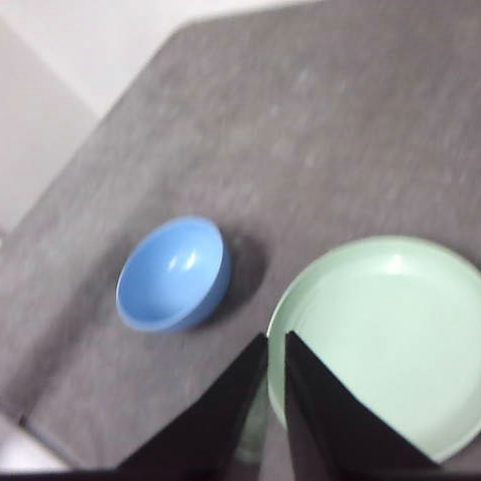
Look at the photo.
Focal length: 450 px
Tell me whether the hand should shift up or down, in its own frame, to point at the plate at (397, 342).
Down.
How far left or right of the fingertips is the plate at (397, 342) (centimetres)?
Right: 10.3 cm.
